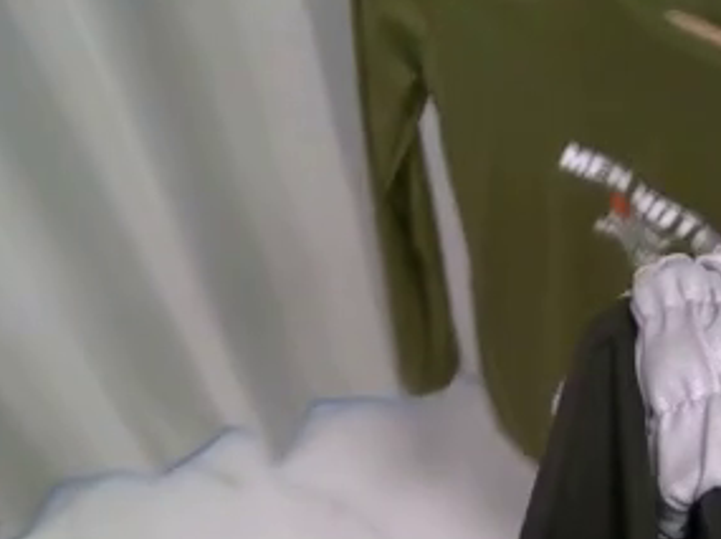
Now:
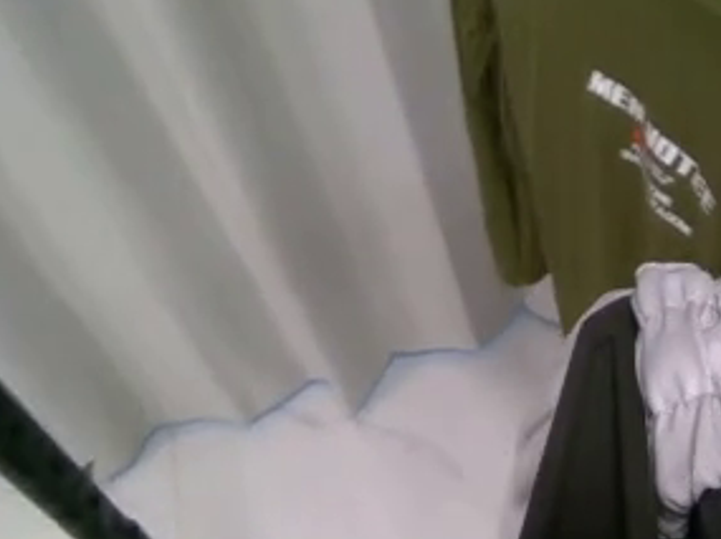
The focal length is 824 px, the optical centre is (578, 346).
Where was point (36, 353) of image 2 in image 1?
out of view
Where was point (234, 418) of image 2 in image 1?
[144, 471]
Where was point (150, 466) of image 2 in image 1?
[52, 527]
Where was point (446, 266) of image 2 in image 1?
[382, 322]
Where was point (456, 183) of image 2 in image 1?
hidden
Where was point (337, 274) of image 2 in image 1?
[267, 325]
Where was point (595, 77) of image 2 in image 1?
[570, 150]
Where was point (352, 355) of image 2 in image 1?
[273, 401]
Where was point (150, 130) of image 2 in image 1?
[78, 166]
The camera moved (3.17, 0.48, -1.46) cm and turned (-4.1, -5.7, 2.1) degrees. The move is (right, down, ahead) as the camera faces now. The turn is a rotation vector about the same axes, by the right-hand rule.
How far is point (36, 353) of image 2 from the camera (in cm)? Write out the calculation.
Same point in image 1: out of view, so can't triangulate
Depth by eye ≈ 114.7 cm
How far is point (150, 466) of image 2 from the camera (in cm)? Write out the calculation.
Same point in image 1: (52, 527)
Lens distortion: too large to triangulate
Depth by eye ≈ 135.4 cm
